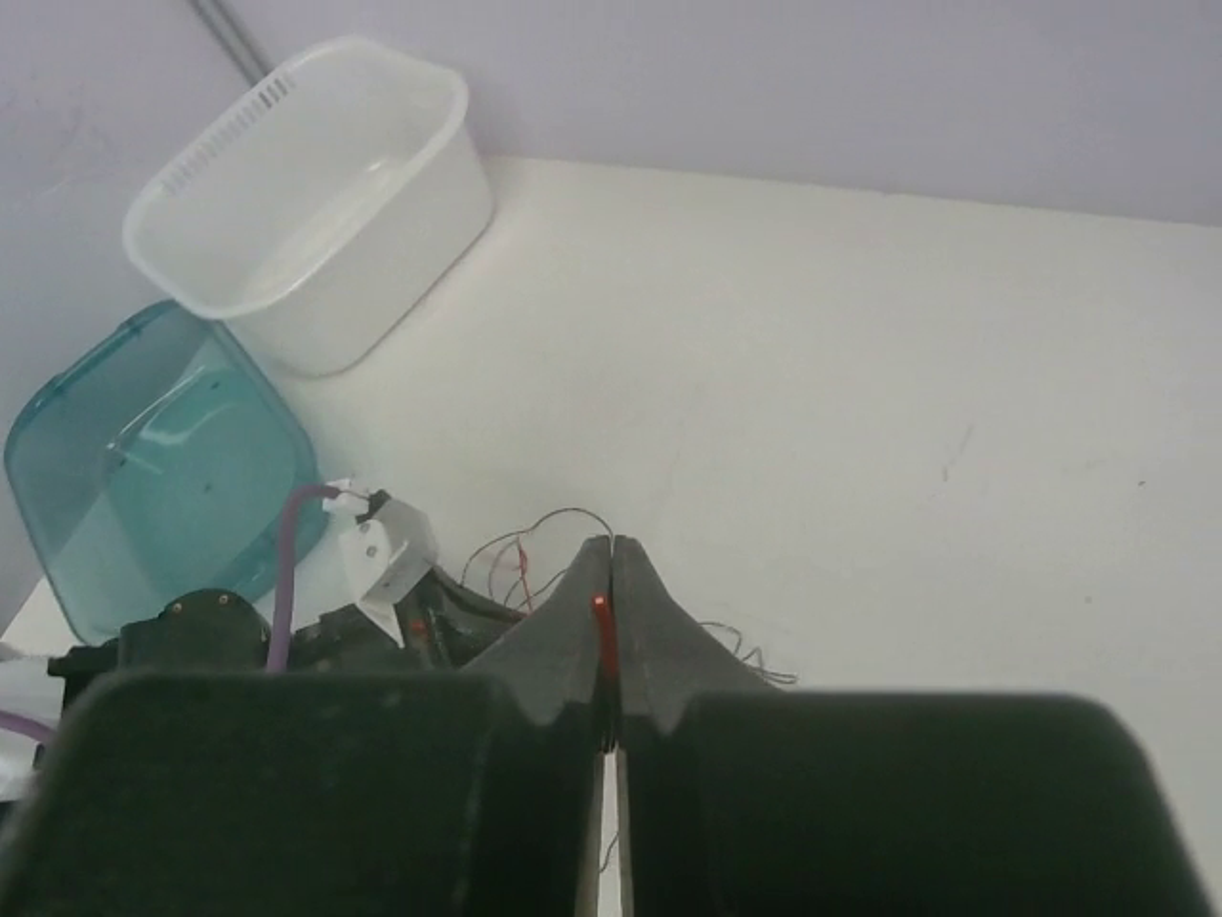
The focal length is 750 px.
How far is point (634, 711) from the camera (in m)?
0.040
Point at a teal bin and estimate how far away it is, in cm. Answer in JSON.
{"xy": [155, 463], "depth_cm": 79.6}
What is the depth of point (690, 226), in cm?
76.7
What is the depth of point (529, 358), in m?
0.737
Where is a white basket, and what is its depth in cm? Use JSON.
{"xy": [302, 224], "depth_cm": 89.5}
